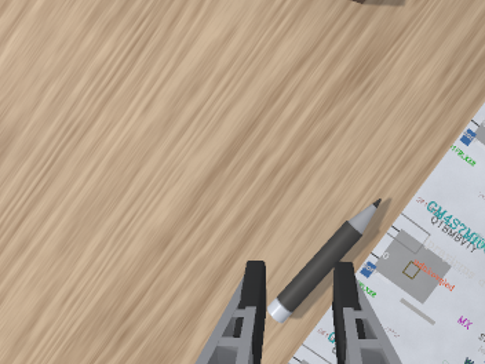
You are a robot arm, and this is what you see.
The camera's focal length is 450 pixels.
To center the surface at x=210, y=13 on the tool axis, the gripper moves 72 mm to the left and 53 mm up.
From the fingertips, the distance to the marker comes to 226 mm.
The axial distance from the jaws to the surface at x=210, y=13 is 257 mm.
